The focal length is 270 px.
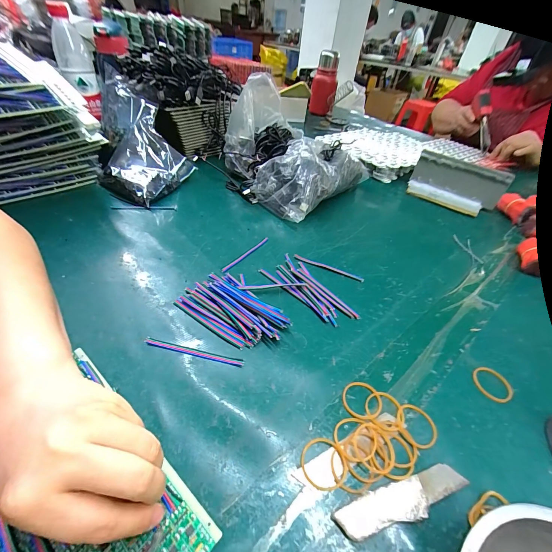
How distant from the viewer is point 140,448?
15.4cm

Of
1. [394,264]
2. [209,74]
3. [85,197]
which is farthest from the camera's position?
[209,74]

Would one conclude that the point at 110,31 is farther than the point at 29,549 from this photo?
Yes

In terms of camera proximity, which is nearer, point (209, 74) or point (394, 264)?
point (394, 264)

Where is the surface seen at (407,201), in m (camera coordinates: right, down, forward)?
(0.273, -0.154, 0.563)

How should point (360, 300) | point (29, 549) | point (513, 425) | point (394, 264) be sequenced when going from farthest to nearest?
point (394, 264), point (360, 300), point (513, 425), point (29, 549)

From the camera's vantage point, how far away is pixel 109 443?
0.15 meters

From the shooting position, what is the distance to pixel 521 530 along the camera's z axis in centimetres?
16.2

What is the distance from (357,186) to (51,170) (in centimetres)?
57.0

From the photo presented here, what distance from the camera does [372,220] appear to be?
48.3 cm

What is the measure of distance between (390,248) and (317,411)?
11.19 inches

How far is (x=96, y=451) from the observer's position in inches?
5.56

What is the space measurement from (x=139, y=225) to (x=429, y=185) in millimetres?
569

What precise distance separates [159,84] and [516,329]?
2.175ft

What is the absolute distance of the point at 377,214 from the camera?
508 millimetres

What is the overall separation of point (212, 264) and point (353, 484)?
10.57 inches

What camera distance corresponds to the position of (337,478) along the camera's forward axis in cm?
19.5

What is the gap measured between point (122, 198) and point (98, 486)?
426 mm

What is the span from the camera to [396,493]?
18.9cm

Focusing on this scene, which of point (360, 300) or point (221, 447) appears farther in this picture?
point (360, 300)

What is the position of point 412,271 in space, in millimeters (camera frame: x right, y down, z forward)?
(192, -6, 381)

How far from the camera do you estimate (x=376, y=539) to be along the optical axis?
173mm

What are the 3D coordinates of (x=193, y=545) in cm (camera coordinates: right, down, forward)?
(-5.0, 16.4, 16.5)
